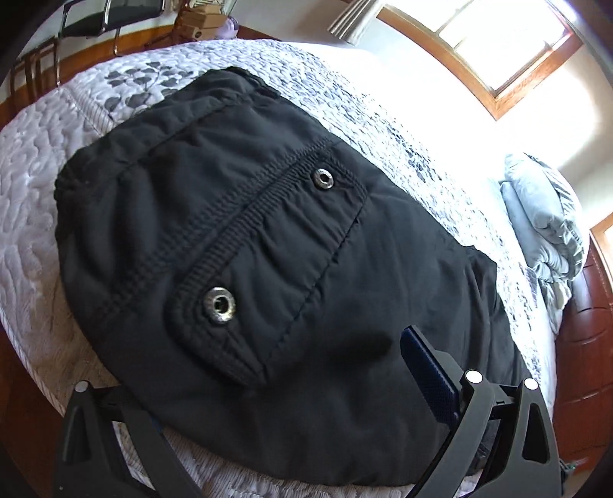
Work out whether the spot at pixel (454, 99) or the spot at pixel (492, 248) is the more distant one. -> The spot at pixel (454, 99).
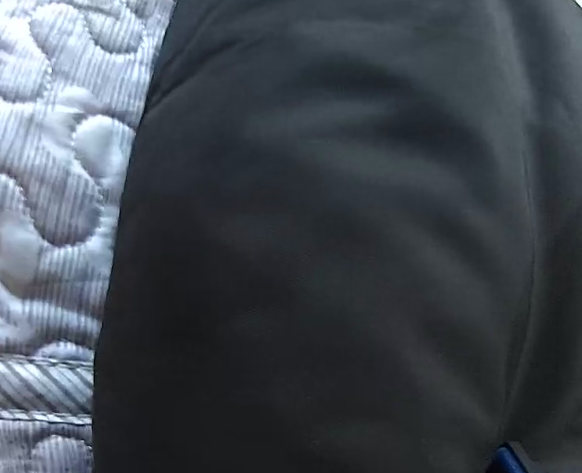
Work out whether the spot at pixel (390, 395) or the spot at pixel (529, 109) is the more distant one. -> The spot at pixel (529, 109).
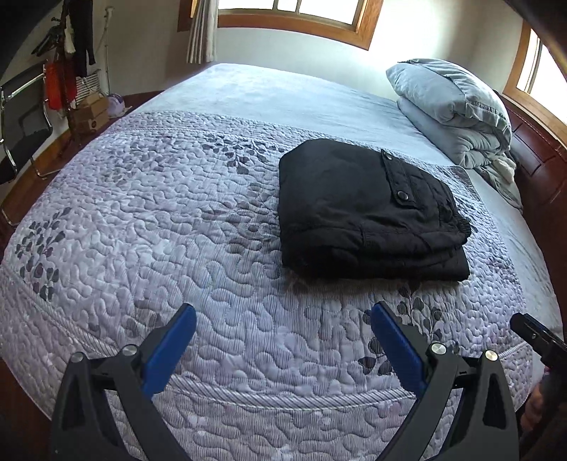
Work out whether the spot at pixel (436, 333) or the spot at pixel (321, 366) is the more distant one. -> The spot at pixel (436, 333).
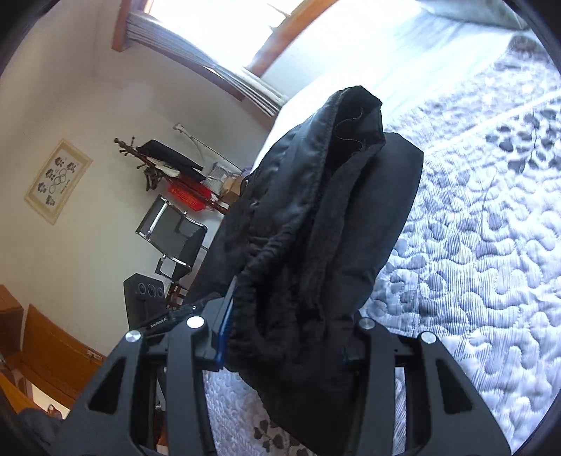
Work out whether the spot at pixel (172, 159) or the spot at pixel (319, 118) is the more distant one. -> The spot at pixel (172, 159).
